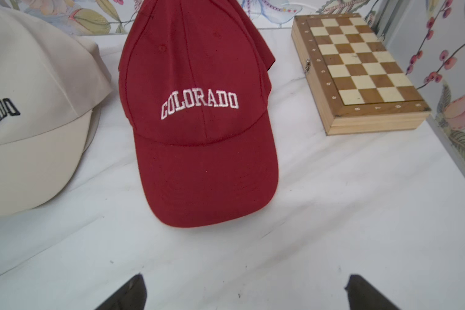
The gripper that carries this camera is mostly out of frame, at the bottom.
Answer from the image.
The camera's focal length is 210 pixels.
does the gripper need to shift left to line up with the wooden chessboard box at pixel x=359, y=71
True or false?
false
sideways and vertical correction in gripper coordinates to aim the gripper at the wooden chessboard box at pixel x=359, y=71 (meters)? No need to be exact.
right: 0.16, up: 0.08
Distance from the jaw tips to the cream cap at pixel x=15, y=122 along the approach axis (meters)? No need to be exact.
0.15
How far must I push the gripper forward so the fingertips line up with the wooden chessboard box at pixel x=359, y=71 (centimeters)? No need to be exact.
25
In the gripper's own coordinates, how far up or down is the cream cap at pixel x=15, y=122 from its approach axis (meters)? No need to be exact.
up: 0.03
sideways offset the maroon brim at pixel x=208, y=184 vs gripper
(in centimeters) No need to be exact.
left: 4
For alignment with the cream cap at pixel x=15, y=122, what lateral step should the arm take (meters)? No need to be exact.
left: 0.25
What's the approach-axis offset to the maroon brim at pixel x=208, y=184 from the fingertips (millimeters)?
114
